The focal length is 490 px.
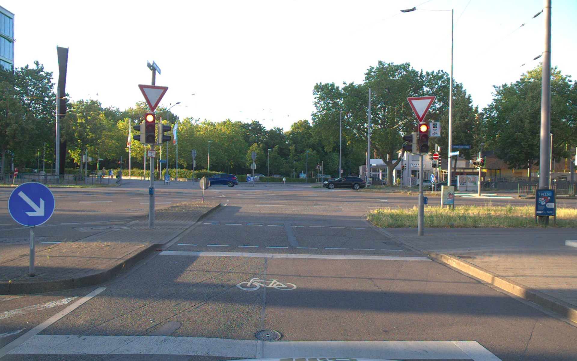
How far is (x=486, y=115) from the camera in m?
69.0

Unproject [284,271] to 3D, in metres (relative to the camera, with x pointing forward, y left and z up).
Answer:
(8.30, 0.15, -1.52)

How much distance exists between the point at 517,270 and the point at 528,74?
73.2 metres

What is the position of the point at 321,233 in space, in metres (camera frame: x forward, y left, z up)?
(14.28, -0.84, -1.57)

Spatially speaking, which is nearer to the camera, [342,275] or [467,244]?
[342,275]

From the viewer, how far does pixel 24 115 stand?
2421 inches

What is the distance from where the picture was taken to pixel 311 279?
7680 millimetres

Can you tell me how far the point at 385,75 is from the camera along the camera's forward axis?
6507 centimetres

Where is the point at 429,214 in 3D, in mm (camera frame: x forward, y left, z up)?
(20590, -5772, -1471)

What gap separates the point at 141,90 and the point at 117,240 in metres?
4.46

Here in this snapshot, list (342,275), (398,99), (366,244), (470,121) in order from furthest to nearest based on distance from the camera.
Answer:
(398,99) > (470,121) > (366,244) > (342,275)

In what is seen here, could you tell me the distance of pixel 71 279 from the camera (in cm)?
668

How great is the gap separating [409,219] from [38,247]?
1217 centimetres

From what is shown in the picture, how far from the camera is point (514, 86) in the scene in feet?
228

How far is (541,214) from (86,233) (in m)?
14.8

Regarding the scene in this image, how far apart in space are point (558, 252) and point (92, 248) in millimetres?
9497

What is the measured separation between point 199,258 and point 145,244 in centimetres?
155

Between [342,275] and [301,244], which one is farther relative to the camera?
[301,244]

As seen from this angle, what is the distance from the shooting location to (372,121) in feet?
215

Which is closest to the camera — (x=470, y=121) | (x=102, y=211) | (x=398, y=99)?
(x=102, y=211)

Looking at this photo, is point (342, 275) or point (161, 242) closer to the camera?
point (342, 275)

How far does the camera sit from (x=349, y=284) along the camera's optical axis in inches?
290

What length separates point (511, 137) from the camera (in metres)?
61.0
